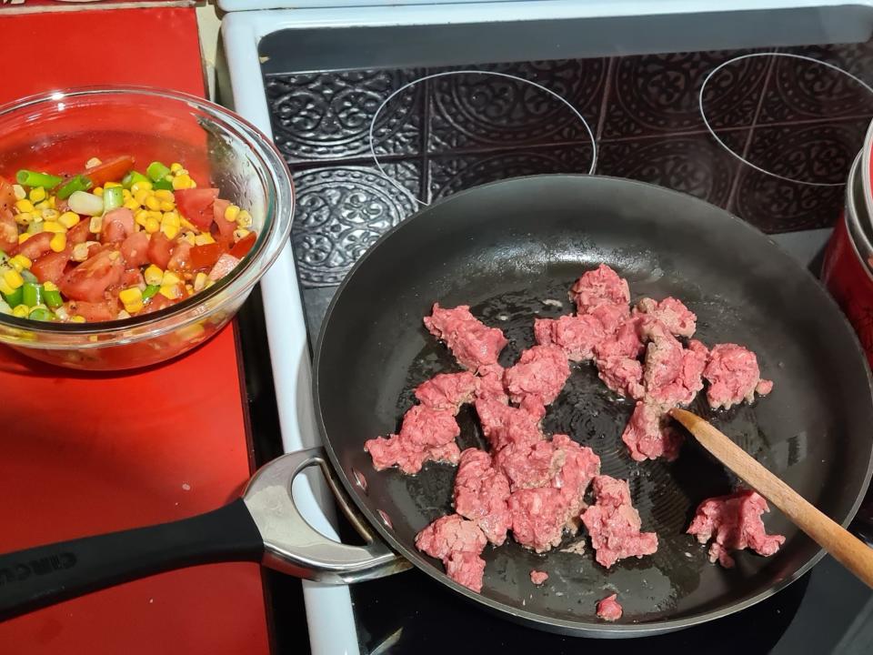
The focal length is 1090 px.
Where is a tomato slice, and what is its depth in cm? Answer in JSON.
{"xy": [94, 277], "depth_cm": 61.5}
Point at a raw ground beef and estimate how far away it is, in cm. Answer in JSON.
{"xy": [734, 526], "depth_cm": 60.8}
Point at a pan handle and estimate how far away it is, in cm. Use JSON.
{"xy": [303, 537], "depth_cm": 54.5}
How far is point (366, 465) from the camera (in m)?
0.631
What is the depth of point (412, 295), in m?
0.705
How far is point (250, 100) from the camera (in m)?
0.746
